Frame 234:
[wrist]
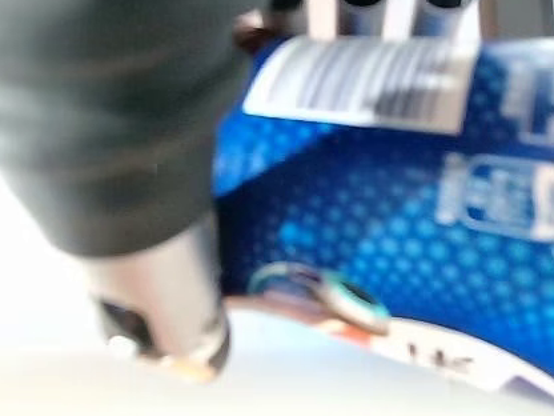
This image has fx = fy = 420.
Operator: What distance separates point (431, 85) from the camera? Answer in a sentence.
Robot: It's about 8.5 cm away.
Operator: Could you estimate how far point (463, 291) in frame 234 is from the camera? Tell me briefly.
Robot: Estimated at 8.0 cm.
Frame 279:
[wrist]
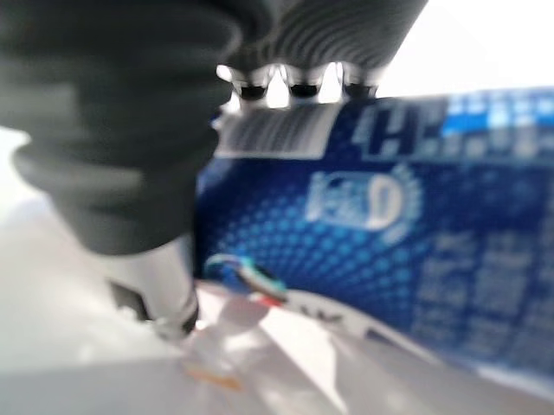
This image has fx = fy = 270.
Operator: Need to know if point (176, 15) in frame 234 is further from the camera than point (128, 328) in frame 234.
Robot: no
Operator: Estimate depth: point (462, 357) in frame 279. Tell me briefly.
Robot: 7.1 cm or so.
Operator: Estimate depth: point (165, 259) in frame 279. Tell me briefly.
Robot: About 7.1 cm from the camera.
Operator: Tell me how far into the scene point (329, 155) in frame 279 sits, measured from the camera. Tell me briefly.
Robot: About 8.0 cm.
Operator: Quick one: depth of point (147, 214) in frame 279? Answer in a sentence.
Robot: I'd estimate 6.2 cm.
